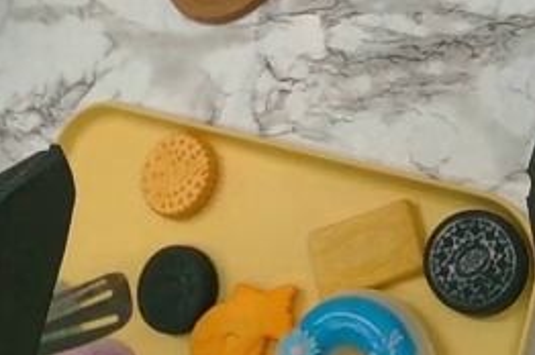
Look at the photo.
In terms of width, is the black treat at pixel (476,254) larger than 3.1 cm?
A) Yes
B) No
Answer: A) Yes
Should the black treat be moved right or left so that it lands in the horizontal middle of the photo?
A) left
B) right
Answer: A) left
